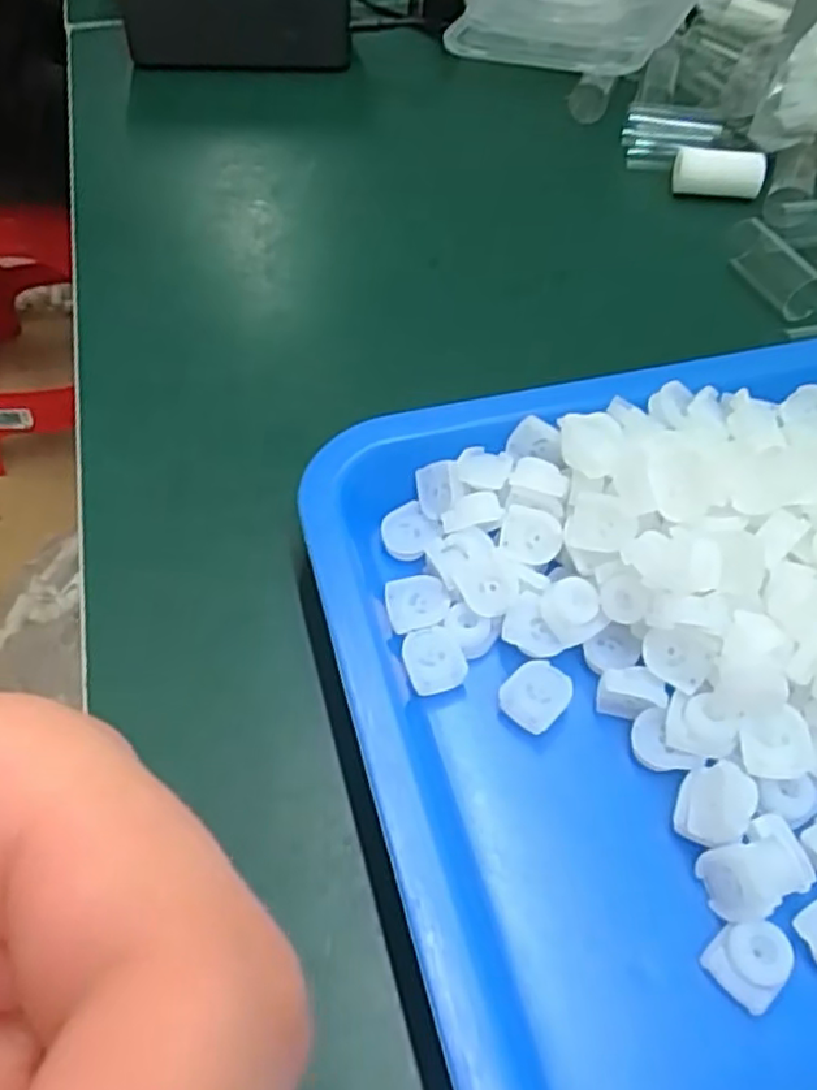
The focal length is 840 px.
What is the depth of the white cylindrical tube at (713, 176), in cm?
42.1
